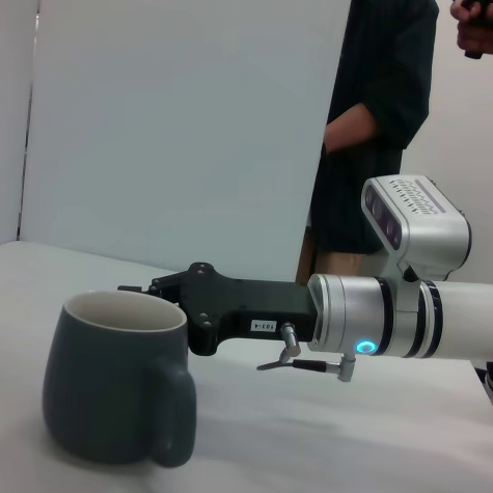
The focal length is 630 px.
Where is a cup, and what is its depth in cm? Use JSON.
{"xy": [117, 384], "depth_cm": 37.2}
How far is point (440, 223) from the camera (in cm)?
38.1
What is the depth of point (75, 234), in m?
0.876
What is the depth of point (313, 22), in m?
0.742
